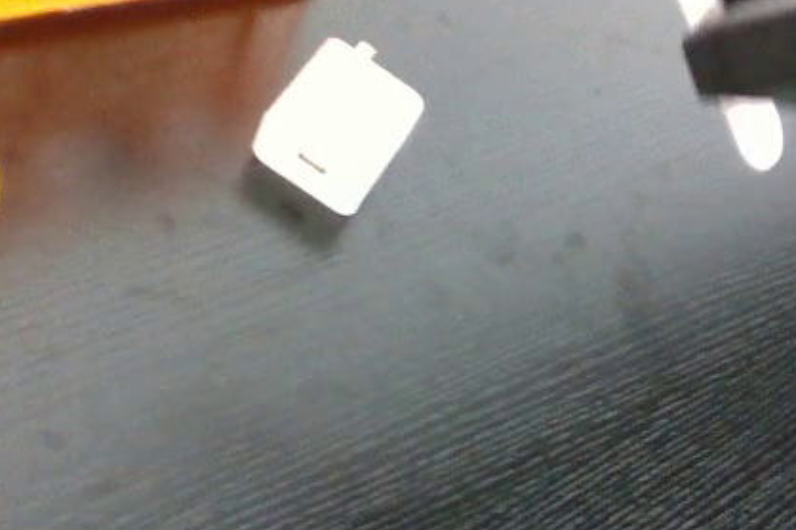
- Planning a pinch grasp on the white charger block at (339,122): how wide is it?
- around 4.9 cm
